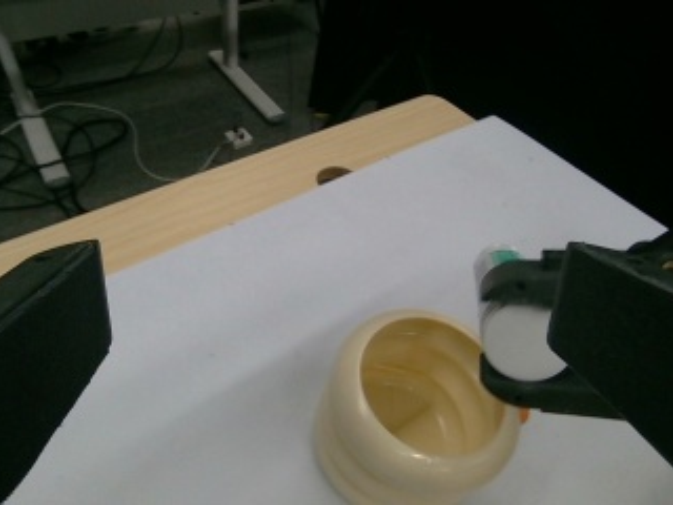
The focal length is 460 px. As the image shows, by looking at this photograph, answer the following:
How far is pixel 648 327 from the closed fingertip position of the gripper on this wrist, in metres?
0.061

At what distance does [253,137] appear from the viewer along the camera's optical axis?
1497mm

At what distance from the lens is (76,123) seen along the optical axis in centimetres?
142.7

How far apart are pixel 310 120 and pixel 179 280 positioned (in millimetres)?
1329

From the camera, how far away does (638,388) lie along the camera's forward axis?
3.04 inches

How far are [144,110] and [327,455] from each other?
60.81 inches

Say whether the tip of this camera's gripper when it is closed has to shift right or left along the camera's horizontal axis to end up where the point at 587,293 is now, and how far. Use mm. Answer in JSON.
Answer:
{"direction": "right", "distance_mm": 45}

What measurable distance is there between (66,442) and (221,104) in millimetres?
1503

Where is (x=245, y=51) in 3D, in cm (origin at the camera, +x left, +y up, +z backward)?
(38.1, 83.4, -185.5)

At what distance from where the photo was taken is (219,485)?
0.921 feet

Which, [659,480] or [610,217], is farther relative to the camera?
[610,217]

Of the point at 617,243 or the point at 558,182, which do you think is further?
the point at 558,182

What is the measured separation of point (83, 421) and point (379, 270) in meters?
0.261

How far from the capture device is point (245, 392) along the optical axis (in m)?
0.322

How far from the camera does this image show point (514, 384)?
0.488 ft

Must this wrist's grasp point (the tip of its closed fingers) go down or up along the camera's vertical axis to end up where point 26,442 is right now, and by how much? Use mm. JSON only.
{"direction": "down", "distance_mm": 22}

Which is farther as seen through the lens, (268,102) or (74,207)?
(268,102)

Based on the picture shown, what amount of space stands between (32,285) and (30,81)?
1912 millimetres

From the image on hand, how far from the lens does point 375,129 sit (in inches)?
23.31

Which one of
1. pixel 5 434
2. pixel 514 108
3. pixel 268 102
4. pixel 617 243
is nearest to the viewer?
pixel 5 434

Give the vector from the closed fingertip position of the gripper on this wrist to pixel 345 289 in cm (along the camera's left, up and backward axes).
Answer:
(-0.7, -2.5, -28.2)

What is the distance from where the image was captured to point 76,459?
0.901 feet

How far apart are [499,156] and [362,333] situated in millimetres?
383

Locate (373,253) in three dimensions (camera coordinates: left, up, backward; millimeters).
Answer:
(-33, -1, -426)

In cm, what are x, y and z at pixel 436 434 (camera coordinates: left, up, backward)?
(-6.9, -12.6, -32.3)

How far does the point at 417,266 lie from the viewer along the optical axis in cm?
42.5

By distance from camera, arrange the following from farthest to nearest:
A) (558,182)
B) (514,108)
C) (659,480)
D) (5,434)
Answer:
(514,108) → (558,182) → (659,480) → (5,434)
